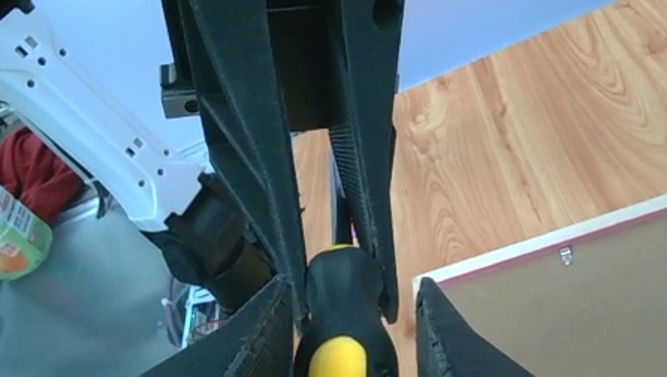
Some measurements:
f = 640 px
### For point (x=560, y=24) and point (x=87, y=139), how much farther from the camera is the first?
I'd say 23.4 centimeters.

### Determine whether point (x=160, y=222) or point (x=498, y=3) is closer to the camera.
The closer one is point (x=160, y=222).

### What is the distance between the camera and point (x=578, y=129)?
It's about 62.0 centimeters away.

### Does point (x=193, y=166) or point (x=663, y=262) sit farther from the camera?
Probably point (x=193, y=166).

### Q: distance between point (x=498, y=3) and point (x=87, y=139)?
~53.0 centimeters

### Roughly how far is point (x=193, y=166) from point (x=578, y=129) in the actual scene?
About 36.7 centimeters, straight-line.

